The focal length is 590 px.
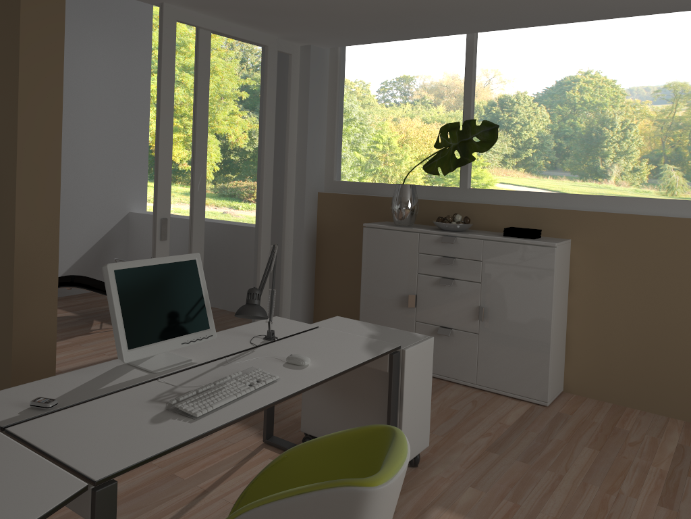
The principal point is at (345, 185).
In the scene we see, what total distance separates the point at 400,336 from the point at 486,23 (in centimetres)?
244

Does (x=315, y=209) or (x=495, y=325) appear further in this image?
(x=315, y=209)

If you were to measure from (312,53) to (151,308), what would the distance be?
3436mm

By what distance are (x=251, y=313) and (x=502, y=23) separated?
2.98 m

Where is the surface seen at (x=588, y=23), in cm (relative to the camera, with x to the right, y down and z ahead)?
(174, -116, 425)

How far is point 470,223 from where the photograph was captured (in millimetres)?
4559

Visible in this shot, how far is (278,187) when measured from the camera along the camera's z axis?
17.3 feet

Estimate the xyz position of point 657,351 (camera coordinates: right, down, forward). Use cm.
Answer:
(205, 108, 391)

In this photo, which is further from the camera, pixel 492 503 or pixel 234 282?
pixel 234 282

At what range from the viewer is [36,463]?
1619 mm

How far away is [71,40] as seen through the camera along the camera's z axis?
6.47 m

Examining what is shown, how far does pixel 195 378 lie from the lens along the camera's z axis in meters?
2.31

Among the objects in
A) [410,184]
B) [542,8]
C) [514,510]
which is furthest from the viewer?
[410,184]

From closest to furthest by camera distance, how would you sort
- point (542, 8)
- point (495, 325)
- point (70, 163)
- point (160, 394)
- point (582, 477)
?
point (160, 394) < point (582, 477) < point (542, 8) < point (495, 325) < point (70, 163)

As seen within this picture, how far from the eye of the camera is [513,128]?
457cm

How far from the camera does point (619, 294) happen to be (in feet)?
13.3

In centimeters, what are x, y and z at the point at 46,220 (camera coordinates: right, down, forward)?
(-171, 20, 340)

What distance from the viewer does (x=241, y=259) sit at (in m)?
4.87

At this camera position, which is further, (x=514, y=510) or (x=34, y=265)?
(x=34, y=265)

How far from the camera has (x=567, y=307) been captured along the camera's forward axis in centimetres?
423

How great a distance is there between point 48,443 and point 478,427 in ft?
8.53

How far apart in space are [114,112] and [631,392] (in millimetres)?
5923

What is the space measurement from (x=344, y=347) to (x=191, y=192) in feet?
6.89
